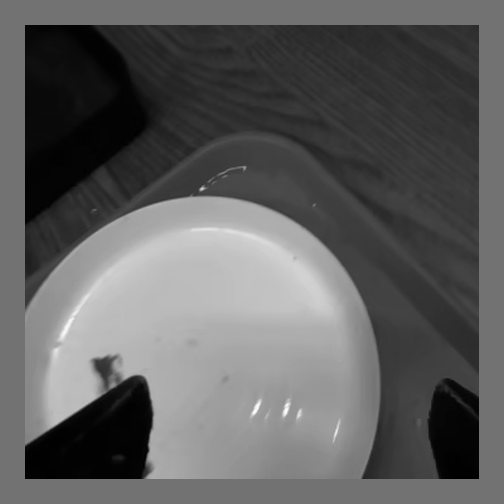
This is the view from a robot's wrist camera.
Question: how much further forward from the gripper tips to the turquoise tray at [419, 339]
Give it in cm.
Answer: approximately 9.9 centimetres

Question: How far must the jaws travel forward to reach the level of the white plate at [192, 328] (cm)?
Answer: approximately 11.2 centimetres

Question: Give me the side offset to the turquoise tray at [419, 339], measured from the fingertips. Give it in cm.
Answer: right 6.6 centimetres

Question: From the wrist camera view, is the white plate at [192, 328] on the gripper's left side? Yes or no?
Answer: yes

